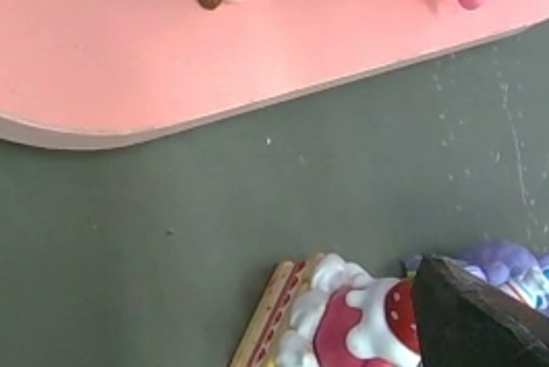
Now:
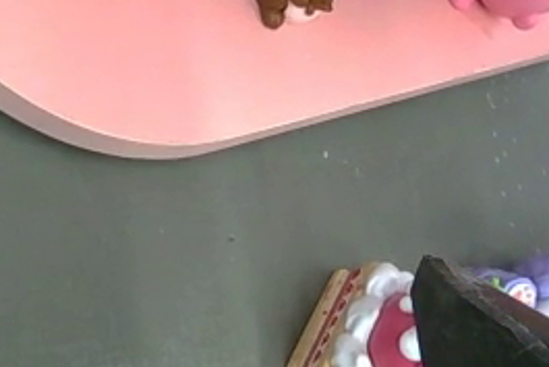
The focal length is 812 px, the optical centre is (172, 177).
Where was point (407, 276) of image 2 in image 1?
[354, 268]
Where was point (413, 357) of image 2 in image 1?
[362, 354]
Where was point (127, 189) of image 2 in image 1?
[56, 183]
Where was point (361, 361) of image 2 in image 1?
[307, 359]
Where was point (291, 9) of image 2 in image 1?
out of view
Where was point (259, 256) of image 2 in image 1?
[199, 250]
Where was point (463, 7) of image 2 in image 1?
out of view
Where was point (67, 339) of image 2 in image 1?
out of view
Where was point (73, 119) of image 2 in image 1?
out of view
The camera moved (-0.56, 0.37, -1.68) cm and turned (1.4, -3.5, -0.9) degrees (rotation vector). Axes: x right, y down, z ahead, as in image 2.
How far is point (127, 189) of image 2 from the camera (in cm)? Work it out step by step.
Same point in image 1: (56, 183)
Lens distortion: small
Without the rotation = (56, 183) rotated by (-1.4, 3.5, 0.9) degrees = (106, 201)
Disparity in x = 106 − 127 = -21 px
Pixels from centre = 106 − 172 = -66 px
Depth = (focal length × move right − pixels from centre × move ahead) / disparity = (812 × (-0.56) − (-66) × (-1.68)) / (-21) = (-454.72 − 110.88) / (-21) = -565.6 / (-21) = 26.9 cm
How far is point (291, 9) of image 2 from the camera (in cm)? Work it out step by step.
Same point in image 1: out of view, so can't triangulate
Depth ≈ 28.0 cm
